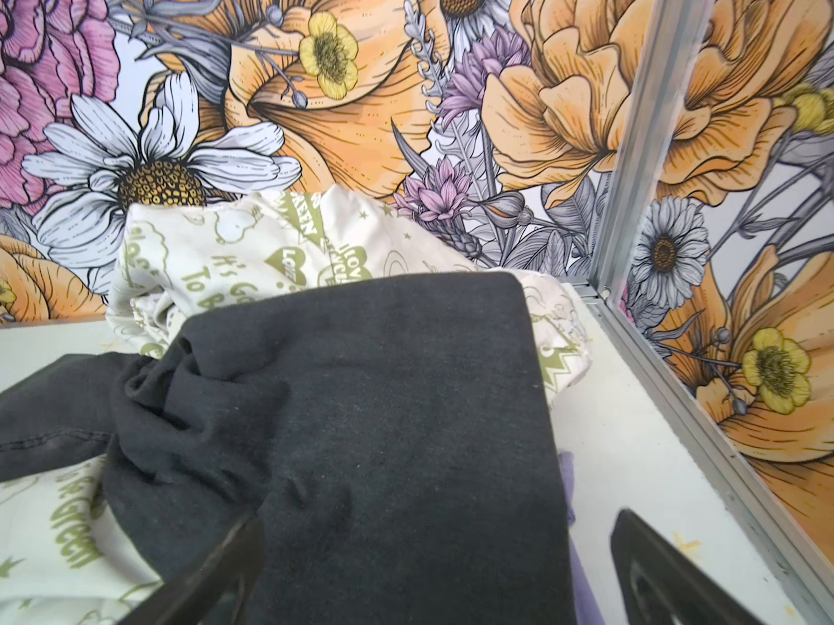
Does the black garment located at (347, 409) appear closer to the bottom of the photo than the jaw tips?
no
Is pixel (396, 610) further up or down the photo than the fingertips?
down
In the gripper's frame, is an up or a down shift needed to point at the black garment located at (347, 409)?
down
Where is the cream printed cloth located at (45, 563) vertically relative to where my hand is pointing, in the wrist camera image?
5.9cm down
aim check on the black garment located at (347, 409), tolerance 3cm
no
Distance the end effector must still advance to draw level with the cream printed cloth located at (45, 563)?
2.9cm
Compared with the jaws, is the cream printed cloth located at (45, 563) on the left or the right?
left
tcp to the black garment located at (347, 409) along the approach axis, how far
9.9cm
